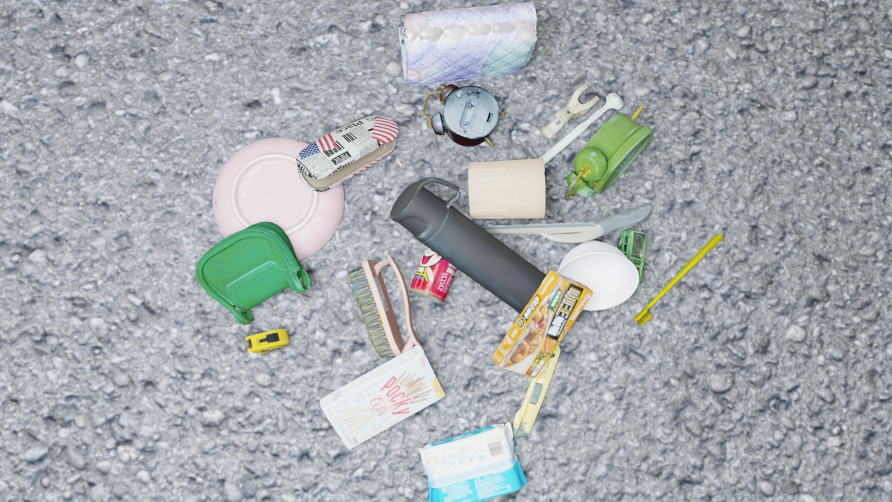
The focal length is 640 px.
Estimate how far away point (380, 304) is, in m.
0.876
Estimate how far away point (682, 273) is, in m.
0.958
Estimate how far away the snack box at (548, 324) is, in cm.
89.4
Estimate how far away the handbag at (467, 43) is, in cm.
93.2
